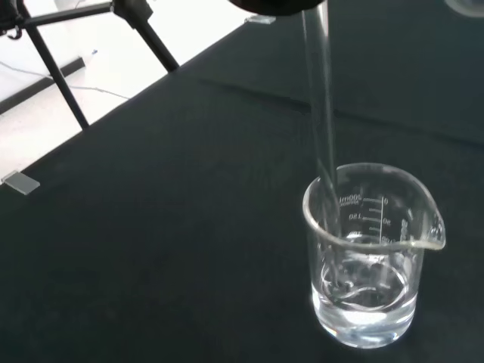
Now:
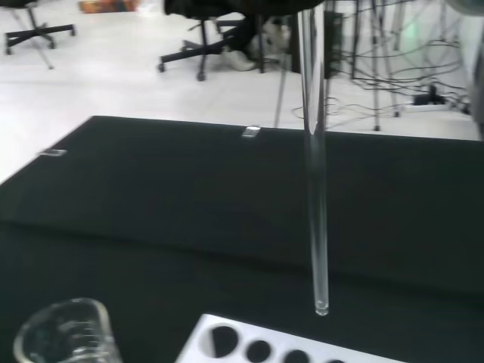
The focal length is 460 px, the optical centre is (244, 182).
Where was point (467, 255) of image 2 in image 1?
out of view
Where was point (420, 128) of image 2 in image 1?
out of view
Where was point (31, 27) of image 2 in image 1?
out of view
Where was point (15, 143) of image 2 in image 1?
[186, 36]
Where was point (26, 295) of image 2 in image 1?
[252, 163]
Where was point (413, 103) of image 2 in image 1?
out of view
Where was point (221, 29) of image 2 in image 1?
out of view
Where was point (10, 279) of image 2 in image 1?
[232, 144]
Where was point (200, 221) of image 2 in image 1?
[468, 108]
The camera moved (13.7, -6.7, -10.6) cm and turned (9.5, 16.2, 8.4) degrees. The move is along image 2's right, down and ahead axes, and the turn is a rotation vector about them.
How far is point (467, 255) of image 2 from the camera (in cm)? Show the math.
Same point in image 1: out of view, so can't triangulate
Depth by eye ~ 52.9 cm
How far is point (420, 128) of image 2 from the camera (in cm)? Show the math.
Same point in image 1: out of view, so can't triangulate
Depth by eye ~ 245.6 cm
